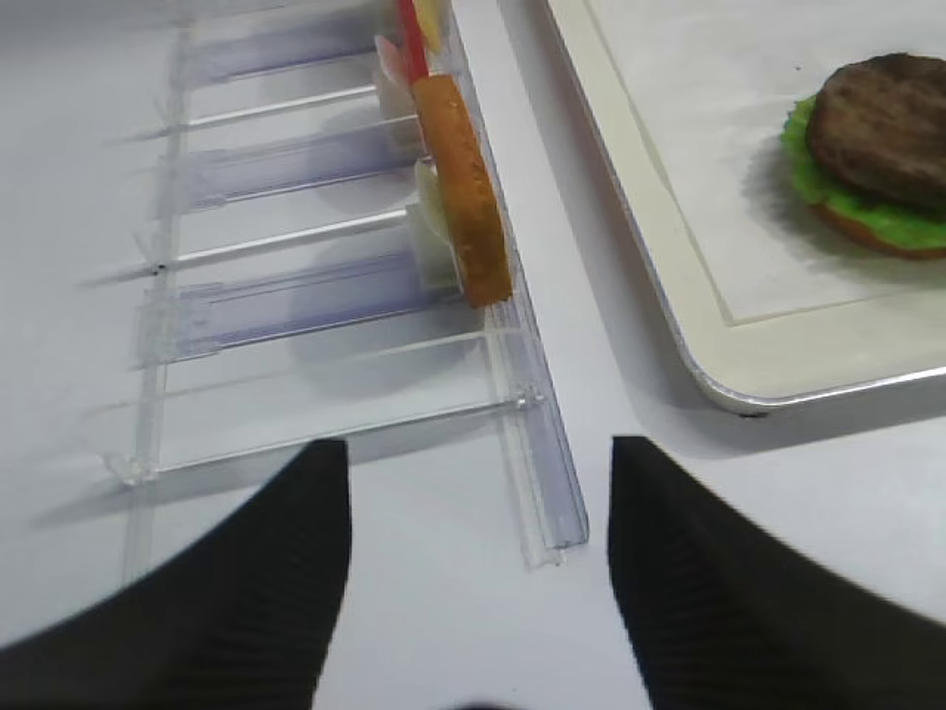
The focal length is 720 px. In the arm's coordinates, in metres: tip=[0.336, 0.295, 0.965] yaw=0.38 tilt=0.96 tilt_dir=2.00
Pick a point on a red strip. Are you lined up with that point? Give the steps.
Red strip: at (416, 58)
Spot straight below the gripper: (510, 670)
Gap right in the picture ≈ -0.038 m
Gap up in the picture ≈ 0.282 m
Picture right, in the arm's axes = (cos(yaw), sin(yaw)) = (cos(0.38), sin(0.38)) = (0.929, 0.371)
Picture up, in the arm's axes = (-sin(yaw), cos(yaw)) = (-0.371, 0.929)
Move = gap right × picture right + gap up × picture up = -0.038 × (0.929, 0.371) + 0.282 × (-0.371, 0.929) = (-0.140, 0.248) m
Goal = tip + move = (0.336, 0.295) + (-0.140, 0.248) = (0.196, 0.543) m
Distance to move = √((-0.140)² + 0.248²) = 0.285 m
Lined up (within 0.02 m)? 0.285 ≥ 0.02, so no
